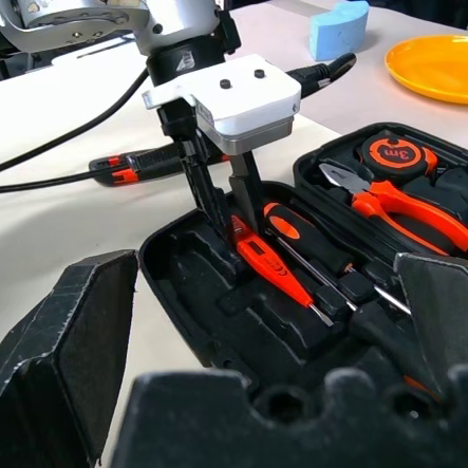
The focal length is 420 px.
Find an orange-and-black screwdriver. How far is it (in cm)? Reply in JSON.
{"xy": [253, 248], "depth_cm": 29.1}
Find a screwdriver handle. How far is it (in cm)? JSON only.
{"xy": [295, 229], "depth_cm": 30.7}
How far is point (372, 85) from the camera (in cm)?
52.2
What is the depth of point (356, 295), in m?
0.264
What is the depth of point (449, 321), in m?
0.079
